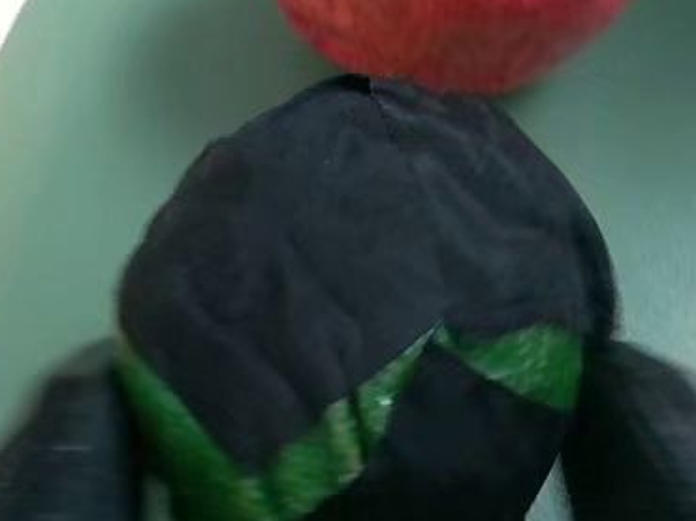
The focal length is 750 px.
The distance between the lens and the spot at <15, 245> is 14 centimetres.
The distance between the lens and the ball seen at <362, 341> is 7 centimetres.
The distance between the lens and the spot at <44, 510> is 6 centimetres.
